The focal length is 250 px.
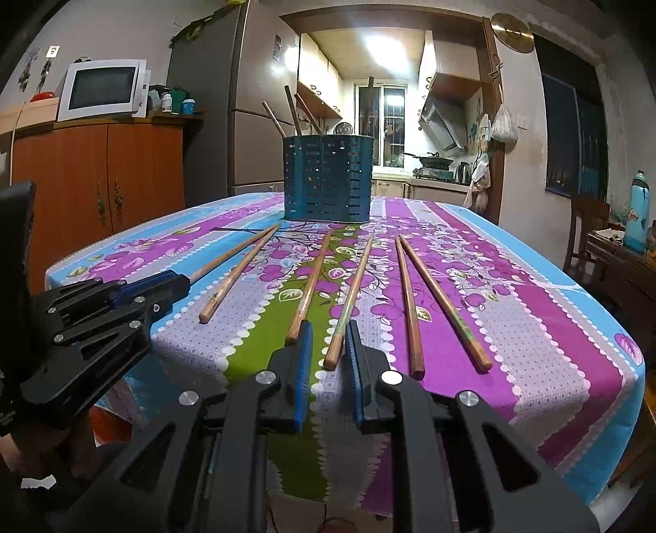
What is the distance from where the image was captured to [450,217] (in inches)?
19.99

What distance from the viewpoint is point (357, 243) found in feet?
0.956

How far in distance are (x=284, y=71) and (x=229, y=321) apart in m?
1.500

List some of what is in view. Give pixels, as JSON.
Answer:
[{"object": "orange cabinet", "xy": [98, 197]}, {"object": "microwave", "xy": [102, 90]}]

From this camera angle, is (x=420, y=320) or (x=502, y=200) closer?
(x=420, y=320)

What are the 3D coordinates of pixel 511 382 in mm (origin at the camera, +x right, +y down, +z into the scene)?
(90, 55, 91)

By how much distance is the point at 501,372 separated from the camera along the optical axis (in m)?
0.099

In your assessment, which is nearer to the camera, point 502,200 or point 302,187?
point 302,187

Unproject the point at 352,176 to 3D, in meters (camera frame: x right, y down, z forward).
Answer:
(0.035, -0.143, 0.361)

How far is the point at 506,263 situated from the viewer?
0.249 meters

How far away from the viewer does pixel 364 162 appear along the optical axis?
1.166ft

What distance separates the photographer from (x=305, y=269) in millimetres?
219

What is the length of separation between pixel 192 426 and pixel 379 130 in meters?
3.957

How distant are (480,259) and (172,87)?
5.352 ft

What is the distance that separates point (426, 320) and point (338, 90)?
3.698 meters

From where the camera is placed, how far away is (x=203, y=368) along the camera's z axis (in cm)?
11.1

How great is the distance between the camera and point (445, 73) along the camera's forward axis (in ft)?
4.104

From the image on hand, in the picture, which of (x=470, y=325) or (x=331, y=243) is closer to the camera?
(x=470, y=325)
